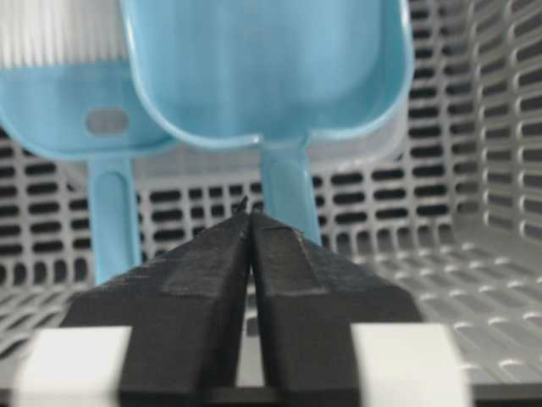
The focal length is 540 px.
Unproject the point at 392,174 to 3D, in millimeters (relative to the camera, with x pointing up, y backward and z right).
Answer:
(18, -383, 93)

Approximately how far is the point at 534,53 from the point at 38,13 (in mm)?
281

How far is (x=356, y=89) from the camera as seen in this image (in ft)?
0.984

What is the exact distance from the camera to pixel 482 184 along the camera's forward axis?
0.355 m

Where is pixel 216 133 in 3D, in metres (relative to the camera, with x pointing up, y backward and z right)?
(0.037, -0.301, -0.025)

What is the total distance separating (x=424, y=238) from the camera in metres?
0.379

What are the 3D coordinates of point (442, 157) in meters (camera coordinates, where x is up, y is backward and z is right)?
(0.030, -0.377, 0.127)

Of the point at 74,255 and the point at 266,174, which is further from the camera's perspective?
the point at 74,255

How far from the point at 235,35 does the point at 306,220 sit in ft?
0.371

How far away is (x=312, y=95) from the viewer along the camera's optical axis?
0.996ft

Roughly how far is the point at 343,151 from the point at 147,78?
11.8 centimetres

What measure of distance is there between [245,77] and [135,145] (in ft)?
0.236

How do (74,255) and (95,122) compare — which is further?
(74,255)

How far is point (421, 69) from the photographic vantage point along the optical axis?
15.11 inches

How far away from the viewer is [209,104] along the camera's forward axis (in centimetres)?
30.3

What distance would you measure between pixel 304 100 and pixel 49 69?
143mm

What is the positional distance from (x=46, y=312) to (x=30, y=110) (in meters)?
0.123

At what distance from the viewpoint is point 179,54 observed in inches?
11.82

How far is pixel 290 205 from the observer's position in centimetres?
27.8

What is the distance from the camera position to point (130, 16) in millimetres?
278
